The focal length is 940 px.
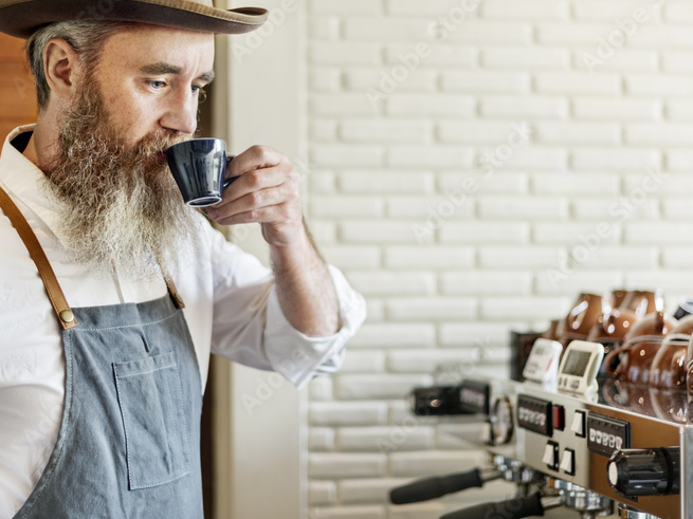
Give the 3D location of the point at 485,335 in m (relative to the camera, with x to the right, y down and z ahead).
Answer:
(0.40, 0.22, 2.67)

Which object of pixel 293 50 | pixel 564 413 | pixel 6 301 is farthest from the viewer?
pixel 293 50

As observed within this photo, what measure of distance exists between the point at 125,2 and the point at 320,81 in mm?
1201

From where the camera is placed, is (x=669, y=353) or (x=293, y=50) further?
(x=293, y=50)

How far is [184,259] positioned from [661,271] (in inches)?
65.8

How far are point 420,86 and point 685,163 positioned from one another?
84 cm

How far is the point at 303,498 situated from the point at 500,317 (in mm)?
751

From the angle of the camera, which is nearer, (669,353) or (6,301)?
(6,301)

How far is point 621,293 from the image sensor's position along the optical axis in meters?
2.22

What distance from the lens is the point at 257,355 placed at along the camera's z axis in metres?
1.79

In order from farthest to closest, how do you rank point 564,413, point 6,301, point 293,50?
point 293,50 → point 564,413 → point 6,301

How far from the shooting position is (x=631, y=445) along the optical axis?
4.48 feet

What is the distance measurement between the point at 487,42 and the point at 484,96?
15 cm

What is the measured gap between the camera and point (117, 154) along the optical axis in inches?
56.2

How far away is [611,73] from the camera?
8.91ft

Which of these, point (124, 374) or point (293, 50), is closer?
point (124, 374)

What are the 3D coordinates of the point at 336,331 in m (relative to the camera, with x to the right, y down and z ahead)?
(-0.02, 0.13, 1.71)

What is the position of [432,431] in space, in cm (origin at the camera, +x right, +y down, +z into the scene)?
(24, 49, 266)

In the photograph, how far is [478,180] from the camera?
8.69 feet

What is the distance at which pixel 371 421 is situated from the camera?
2.61m

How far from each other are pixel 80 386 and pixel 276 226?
393 millimetres

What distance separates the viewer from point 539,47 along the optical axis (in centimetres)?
267

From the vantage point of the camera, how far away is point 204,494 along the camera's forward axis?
2.55 metres
